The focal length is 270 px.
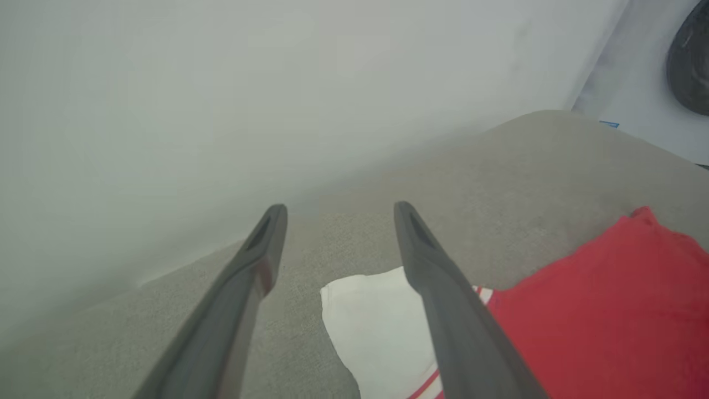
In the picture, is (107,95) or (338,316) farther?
(107,95)

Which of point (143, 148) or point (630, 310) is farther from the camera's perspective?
point (143, 148)

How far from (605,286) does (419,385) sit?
21.8 centimetres

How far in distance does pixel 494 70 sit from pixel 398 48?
10.59 inches

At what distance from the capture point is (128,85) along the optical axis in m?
0.323

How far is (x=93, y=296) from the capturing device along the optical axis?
468mm

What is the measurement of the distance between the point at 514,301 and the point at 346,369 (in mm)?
170

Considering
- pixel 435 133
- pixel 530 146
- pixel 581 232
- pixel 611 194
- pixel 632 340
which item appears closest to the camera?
pixel 632 340

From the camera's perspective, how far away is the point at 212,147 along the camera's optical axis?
0.414 meters

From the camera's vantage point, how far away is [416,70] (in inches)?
19.79

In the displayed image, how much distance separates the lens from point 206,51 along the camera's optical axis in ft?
1.115

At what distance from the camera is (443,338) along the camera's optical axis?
0.064 m

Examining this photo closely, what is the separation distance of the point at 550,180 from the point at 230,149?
48.3 centimetres

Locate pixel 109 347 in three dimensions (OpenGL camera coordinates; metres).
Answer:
(-0.237, -0.153, -0.252)

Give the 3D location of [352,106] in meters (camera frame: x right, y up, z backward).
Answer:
(-0.002, 0.149, -0.484)

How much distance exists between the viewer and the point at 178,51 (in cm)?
32.7

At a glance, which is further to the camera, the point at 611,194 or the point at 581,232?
the point at 611,194

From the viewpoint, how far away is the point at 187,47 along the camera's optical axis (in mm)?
328

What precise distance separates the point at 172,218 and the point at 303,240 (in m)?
0.266

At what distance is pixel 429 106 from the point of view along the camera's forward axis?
1.868 feet

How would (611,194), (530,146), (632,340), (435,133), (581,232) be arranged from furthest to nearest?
1. (435,133)
2. (530,146)
3. (611,194)
4. (581,232)
5. (632,340)

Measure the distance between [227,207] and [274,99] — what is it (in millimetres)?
213

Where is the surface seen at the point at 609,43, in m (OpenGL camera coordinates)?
(0.716, 0.412, -0.721)
